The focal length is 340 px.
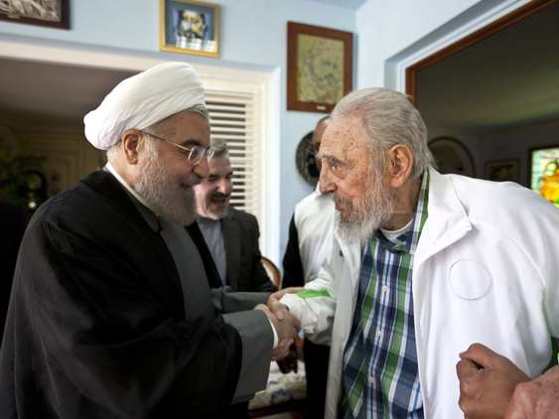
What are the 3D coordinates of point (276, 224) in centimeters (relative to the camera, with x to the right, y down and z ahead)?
(-3, 14, 320)

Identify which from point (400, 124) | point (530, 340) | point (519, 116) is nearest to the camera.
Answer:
point (530, 340)

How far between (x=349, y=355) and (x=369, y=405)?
7.1 inches

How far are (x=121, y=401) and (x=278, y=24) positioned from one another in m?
3.03

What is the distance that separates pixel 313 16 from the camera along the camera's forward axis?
10.2ft

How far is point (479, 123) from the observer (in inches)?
94.2

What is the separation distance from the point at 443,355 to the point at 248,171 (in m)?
2.46

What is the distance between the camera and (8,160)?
6.54 metres

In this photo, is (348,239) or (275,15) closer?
(348,239)

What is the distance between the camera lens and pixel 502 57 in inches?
82.4

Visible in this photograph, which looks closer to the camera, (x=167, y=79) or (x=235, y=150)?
(x=167, y=79)

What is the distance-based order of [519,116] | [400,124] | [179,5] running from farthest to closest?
1. [179,5]
2. [519,116]
3. [400,124]

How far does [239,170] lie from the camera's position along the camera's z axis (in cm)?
321

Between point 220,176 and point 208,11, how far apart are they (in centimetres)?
150

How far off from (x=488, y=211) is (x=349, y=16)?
9.19ft

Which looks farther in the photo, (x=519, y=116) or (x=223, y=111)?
(x=223, y=111)

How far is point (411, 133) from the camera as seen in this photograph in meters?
1.21

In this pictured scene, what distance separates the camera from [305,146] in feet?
10.4

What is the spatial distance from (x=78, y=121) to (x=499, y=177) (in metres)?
8.09

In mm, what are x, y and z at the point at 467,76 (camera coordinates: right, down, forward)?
(1282, -907, 2375)

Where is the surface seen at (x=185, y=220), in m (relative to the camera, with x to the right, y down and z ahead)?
(-0.37, 0.04, 1.33)

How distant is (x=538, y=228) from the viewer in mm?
1016

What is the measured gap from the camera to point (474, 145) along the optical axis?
2460 millimetres
